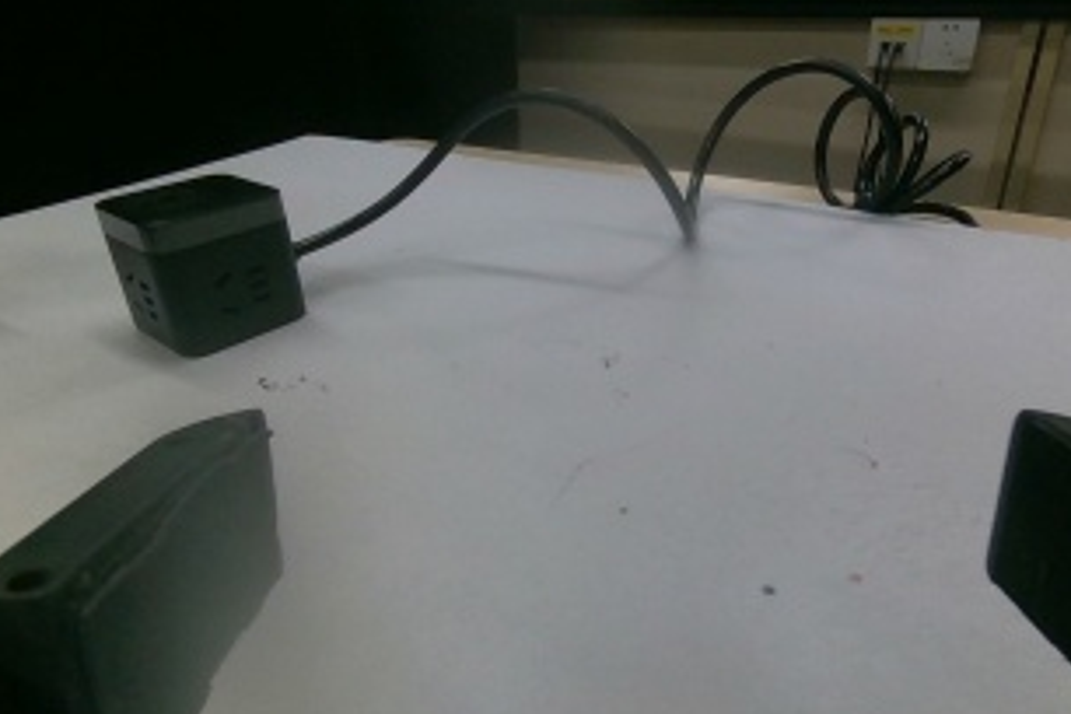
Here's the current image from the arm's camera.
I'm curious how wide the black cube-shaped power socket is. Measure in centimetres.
Approximately 6.9 cm
